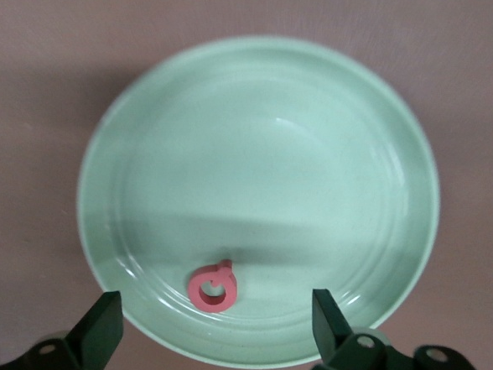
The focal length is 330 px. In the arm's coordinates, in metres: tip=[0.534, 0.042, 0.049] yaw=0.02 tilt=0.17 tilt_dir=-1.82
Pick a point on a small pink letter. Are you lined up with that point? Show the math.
Small pink letter: pixel (213, 286)
Spot straight below the gripper: (224, 250)
Error right in the image ≈ -0.007 m
Error up in the image ≈ -0.021 m
Image right, in the arm's axes = (cos(yaw), sin(yaw)) = (cos(0.02), sin(0.02)) = (1.000, 0.020)
Image up, in the arm's axes = (-sin(yaw), cos(yaw)) = (-0.020, 1.000)
Move = error right × image right + error up × image up = -0.007 × (1.000, 0.020) + (-0.021) × (-0.020, 1.000) = (-0.007, -0.021) m
Target = tip + move = (0.534, 0.042) + (-0.007, -0.021) = (0.527, 0.021) m
Length of the move = √((-0.007)² + (-0.021)²) = 0.022 m
Lined up (within 0.02 m)? 0.022 ≥ 0.02, so no
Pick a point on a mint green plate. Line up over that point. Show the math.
Mint green plate: pixel (303, 108)
Spot straight below the gripper: (224, 250)
Error right in the image ≈ 0.046 m
Error up in the image ≈ 0.089 m
Image right, in the arm's axes = (cos(yaw), sin(yaw)) = (cos(0.02), sin(0.02)) = (1.000, 0.020)
Image up, in the arm's axes = (-sin(yaw), cos(yaw)) = (-0.020, 1.000)
Move = error right × image right + error up × image up = 0.046 × (1.000, 0.020) + 0.089 × (-0.020, 1.000) = (0.044, 0.090) m
Target = tip + move = (0.534, 0.042) + (0.044, 0.090) = (0.578, 0.132) m
Length of the move = √(0.044² + 0.090²) = 0.100 m
Lined up before the move (within 0.02 m)? 0.100 ≥ 0.02, so no
